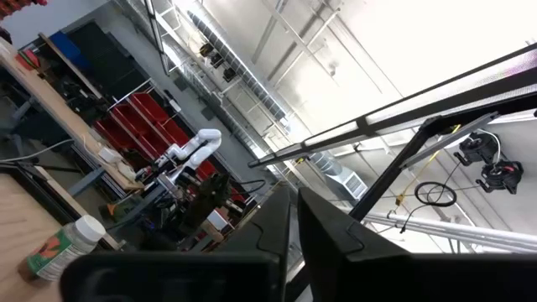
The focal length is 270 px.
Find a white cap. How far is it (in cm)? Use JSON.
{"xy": [90, 227], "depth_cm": 46.7}
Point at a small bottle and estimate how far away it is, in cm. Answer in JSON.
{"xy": [73, 242], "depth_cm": 45.5}
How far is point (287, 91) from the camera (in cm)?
393.1
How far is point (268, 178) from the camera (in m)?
5.096
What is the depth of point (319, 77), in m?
3.256
